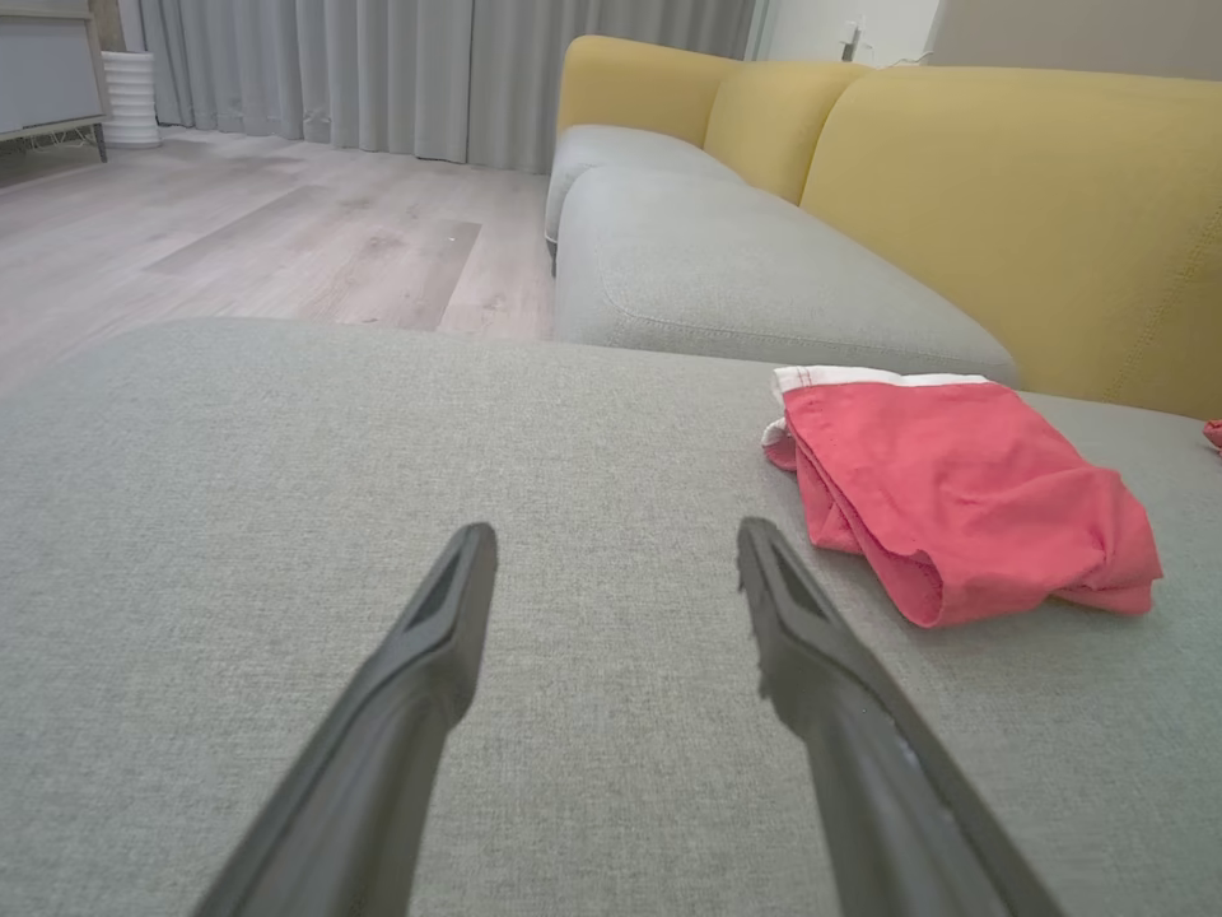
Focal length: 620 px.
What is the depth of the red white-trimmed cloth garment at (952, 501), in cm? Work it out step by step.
Real size ≈ 16.0 cm
Opposite edges: (800, 491), (1145, 514)
Size in the image = sqrt((1145 - 800)^2 + (514 - 491)^2) = 346 px
Depth = focal length * real size / size in the image = 620 * 16.0 / 346 = 28.7 cm
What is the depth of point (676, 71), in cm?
254.8
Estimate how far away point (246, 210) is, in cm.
205.2
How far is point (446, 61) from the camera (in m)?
3.250
